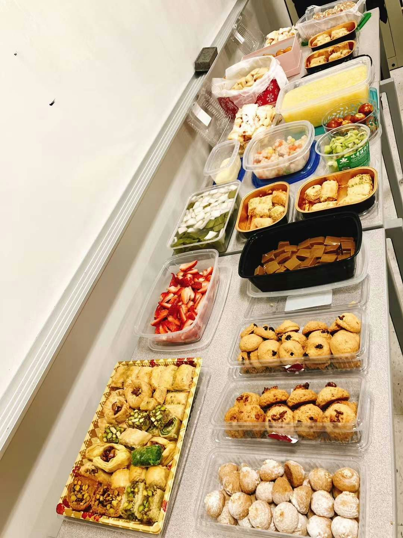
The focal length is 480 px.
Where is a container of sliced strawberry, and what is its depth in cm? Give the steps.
Position in the image: (180, 298)
Opposite edges: (156, 339), (210, 249)
Span in pixels = √((210 - 156)² + (339 - 249)²) = 105 px
True span ≈ 19.7 cm
Distance from the camera = focal length × true span / span in pixels = 480 × 19.7 / 105 = 90.1 cm
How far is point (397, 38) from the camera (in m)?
1.822
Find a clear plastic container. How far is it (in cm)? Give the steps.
Position in the image: (297, 429)
Opposite edges: (213, 413), (369, 414)
Span in pixels = √((369 - 213)² + (414 - 413)²) = 156 px
True span ≈ 21.8 cm
Distance from the camera = focal length × true span / span in pixels = 480 × 21.8 / 156 = 67.1 cm
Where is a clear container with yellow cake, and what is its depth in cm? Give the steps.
Position in the image: (325, 91)
Opposite edges: (278, 112), (370, 70)
Span in pixels = √((370 - 278)² + (112 - 70)²) = 101 px
True span ≈ 23.2 cm
Distance from the camera = focal length × true span / span in pixels = 480 × 23.2 / 101 = 110.3 cm
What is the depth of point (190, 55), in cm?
118.3
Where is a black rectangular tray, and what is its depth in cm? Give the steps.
Position in the image: (295, 238)
Opposite edges: (238, 271), (361, 234)
Span in pixels = √((361 - 238)² + (271 - 234)²) = 128 px
True span ≈ 21.9 cm
Distance from the camera = focal length × true span / span in pixels = 480 × 21.9 / 128 = 82.1 cm
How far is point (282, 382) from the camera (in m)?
0.724
